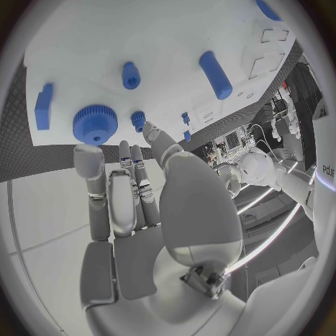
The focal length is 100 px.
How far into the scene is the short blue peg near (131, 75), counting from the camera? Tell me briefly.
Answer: 2.1 inches.
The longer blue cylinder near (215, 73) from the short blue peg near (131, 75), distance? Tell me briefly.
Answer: They're about 2.9 inches apart.
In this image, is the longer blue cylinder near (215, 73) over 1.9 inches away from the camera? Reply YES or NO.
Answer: YES
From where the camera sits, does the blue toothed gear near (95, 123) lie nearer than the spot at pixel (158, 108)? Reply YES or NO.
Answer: YES
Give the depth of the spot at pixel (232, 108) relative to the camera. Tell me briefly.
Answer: About 9.0 inches from the camera.
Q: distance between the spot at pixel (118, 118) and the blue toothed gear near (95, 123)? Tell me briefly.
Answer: My estimate is 1.6 inches.
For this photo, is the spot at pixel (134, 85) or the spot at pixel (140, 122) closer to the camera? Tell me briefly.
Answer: The spot at pixel (134, 85), by the look of it.
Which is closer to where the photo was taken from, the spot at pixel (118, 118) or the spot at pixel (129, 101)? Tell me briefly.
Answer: Going with the spot at pixel (129, 101).
